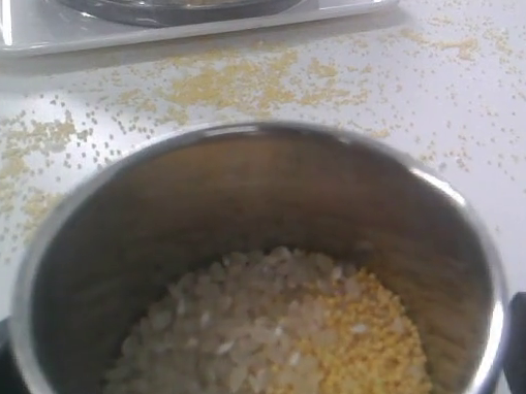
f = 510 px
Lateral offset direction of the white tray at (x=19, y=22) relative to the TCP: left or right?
Left, judging by the image.
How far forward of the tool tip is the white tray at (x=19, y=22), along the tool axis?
20.8 centimetres forward.
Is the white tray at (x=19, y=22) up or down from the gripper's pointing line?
You'd move up.
